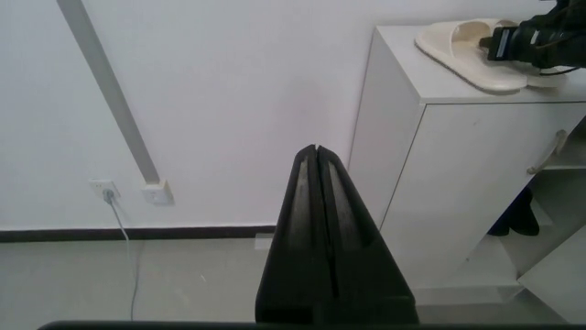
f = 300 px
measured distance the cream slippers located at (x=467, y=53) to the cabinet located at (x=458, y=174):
170 millimetres
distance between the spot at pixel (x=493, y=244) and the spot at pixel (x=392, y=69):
662 millimetres
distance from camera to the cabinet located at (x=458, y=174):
441 millimetres
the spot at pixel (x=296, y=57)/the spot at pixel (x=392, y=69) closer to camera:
the spot at pixel (x=392, y=69)
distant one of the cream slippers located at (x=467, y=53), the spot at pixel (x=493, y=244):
the spot at pixel (x=493, y=244)
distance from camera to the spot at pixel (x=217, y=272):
874 millimetres
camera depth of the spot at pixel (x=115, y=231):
894 millimetres
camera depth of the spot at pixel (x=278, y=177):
772 millimetres
